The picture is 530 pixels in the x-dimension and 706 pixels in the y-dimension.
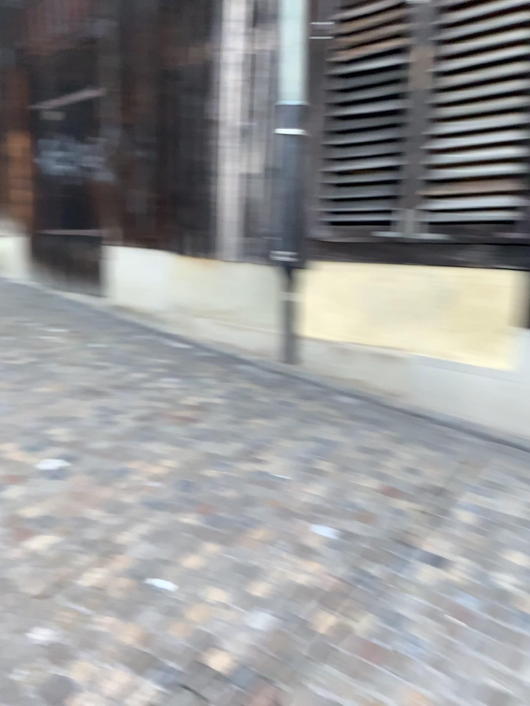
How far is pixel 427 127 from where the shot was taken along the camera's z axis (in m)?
3.77

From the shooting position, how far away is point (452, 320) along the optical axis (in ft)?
12.6

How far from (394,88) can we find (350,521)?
2.88 metres

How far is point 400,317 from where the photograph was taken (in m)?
4.09

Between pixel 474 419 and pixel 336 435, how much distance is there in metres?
0.98

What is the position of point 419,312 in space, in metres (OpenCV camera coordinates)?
(1.04, -0.23, 3.98)

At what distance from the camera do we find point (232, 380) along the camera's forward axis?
14.2ft

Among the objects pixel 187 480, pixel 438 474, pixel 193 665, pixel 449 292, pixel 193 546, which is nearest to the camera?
pixel 193 665

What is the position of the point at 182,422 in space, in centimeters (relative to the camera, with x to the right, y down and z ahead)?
(-48, 45, 351)

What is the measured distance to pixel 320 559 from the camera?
228 cm

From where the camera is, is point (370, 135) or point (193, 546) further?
point (370, 135)

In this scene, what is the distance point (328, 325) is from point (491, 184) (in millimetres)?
1523

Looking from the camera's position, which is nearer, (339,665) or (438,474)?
(339,665)

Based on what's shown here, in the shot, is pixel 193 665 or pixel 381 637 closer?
pixel 193 665

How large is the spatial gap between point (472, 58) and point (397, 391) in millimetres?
2146

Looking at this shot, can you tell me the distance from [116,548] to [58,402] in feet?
5.25

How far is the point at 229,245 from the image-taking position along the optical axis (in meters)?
4.98

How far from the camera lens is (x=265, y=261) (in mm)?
4785

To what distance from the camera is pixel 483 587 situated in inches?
85.7

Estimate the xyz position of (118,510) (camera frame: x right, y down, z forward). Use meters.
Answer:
(-0.61, 0.69, 2.50)

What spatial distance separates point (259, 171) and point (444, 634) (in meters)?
3.70

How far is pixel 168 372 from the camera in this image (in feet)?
14.4

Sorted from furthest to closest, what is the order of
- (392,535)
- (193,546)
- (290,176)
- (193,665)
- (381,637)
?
1. (290,176)
2. (392,535)
3. (193,546)
4. (381,637)
5. (193,665)
